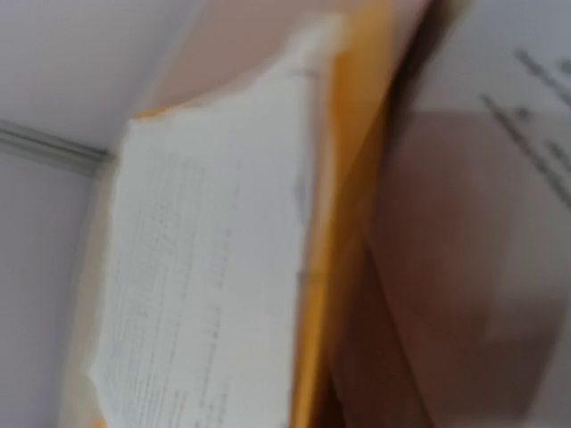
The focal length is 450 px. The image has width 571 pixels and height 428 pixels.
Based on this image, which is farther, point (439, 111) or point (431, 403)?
point (439, 111)

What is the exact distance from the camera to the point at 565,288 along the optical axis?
0.257 ft

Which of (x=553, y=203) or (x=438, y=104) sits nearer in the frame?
(x=553, y=203)

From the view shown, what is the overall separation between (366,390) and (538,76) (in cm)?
8.9

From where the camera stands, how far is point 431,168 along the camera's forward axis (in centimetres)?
11.6

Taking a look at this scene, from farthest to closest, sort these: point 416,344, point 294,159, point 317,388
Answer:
point 294,159 → point 317,388 → point 416,344

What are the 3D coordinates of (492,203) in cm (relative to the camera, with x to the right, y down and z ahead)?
(4.8, -0.2, 9.7)

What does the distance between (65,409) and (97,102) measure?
44.5cm

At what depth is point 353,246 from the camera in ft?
0.435

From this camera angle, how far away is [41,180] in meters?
0.756

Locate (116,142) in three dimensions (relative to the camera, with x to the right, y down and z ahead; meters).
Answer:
(-0.280, -0.122, 0.744)

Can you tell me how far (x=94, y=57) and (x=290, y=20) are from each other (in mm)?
404

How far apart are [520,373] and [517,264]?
0.073ft

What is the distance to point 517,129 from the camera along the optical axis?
96 mm

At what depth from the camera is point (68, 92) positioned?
610 mm

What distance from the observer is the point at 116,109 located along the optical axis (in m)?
0.645

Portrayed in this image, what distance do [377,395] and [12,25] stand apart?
0.577 m

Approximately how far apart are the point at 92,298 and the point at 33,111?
12.94 inches

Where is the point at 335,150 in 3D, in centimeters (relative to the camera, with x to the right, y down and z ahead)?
(1.7, -2.0, 14.5)

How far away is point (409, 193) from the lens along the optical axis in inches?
4.74

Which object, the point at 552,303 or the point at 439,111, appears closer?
the point at 552,303

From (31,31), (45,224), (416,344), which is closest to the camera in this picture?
(416,344)

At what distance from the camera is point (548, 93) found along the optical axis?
0.299 ft
